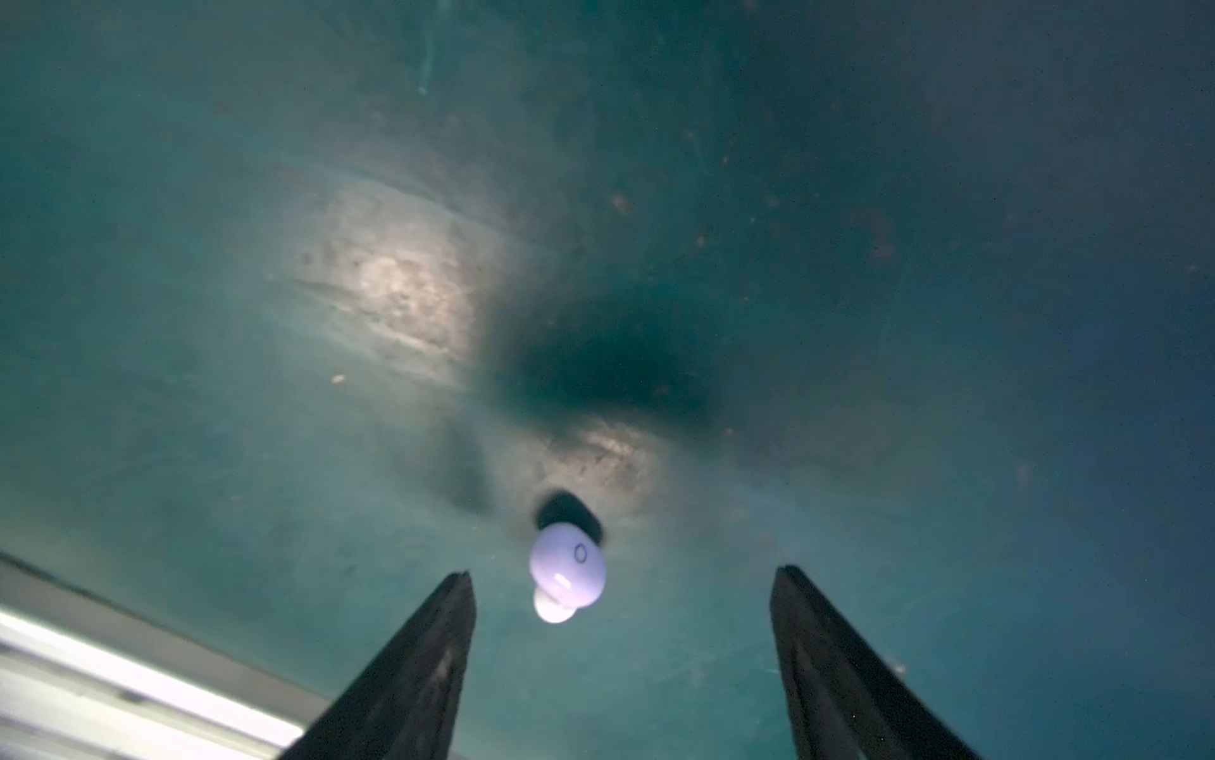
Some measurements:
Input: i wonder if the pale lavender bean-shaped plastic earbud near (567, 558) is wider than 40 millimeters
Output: No
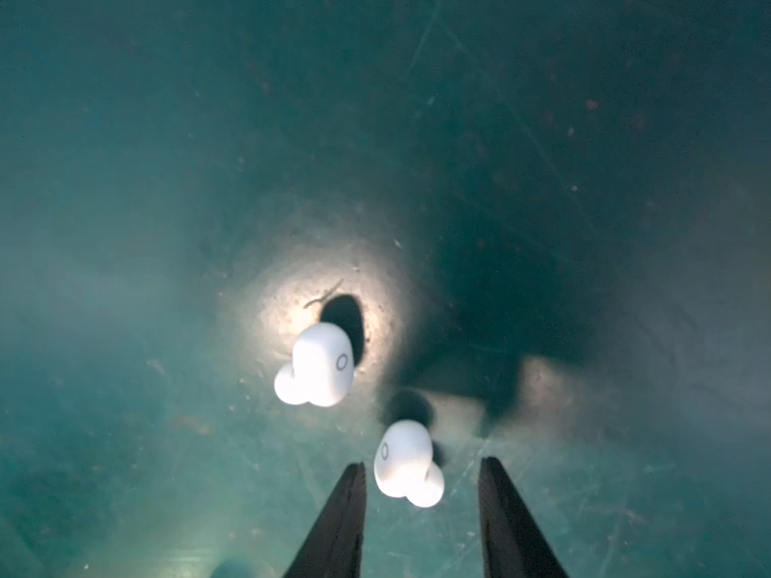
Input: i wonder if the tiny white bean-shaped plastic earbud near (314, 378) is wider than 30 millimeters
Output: No
